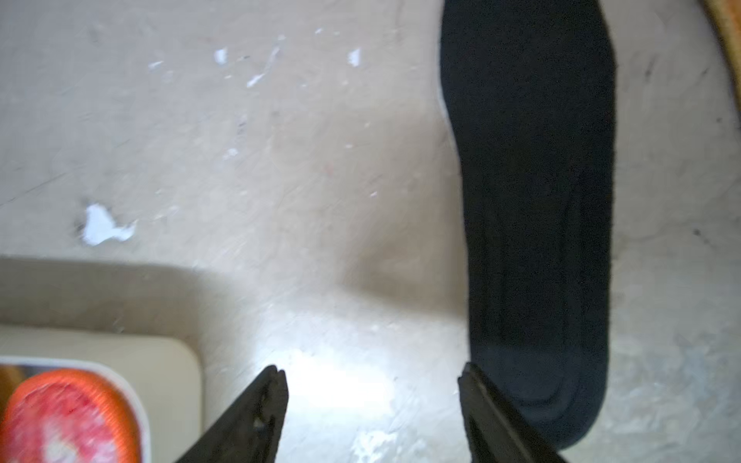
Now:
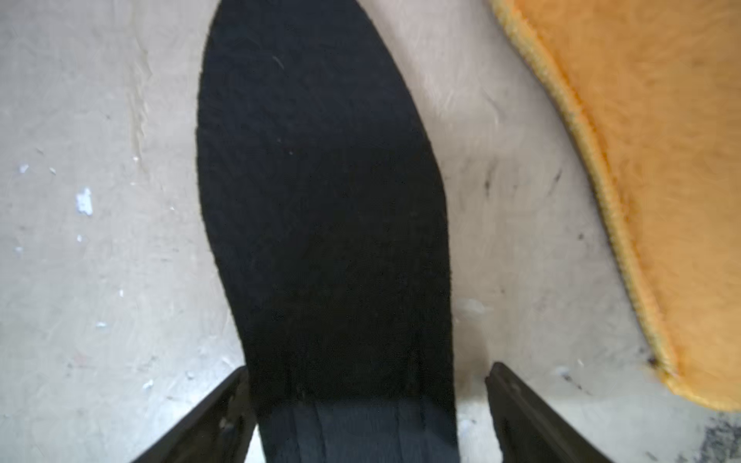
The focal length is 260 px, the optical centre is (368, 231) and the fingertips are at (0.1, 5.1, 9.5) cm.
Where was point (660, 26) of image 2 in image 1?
out of view
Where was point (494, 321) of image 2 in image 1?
[642, 179]
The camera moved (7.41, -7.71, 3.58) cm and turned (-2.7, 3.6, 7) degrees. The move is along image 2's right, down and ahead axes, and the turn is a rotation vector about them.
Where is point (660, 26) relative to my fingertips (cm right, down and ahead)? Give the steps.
In image 1: out of view, so can't triangulate
Depth by eye ≈ 7.9 cm
Right of the camera ≈ 9.0 cm
Down from the camera ≈ -5.9 cm
Offset = (right, down, depth) - fingertips = (9.0, -5.9, 7.9) - (0.1, 5.1, 9.5) = (8.9, -11.0, -1.6) cm
If I closed now, would that point be between the fingertips? no
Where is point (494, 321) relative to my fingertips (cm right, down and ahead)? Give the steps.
In image 1: (642, 179)
Lens distortion: small
With the camera's turn undone = (642, 179) rotated by (2.7, -3.6, -7) degrees = (604, 139)
Shift in y = 139 - 321 = -182 px
Pixels from centre = 139 - 231 = -92 px
Depth = (focal length × move down - pixels from centre × move ahead) / shift = (260 × (-7.71) - (-92) × 3.58) / (-182) = (-2004.6 - (-329.36)) / (-182) = -1675.24 / (-182) = 9.2 cm
Right of the camera ≈ 4.5 cm
Down from the camera ≈ 3.0 cm
Offset = (right, down, depth) - fingertips = (4.5, 3.0, 9.2) - (0.1, 5.1, 9.5) = (4.4, -2.1, -0.3) cm
If I closed now, would that point be between the fingertips? no
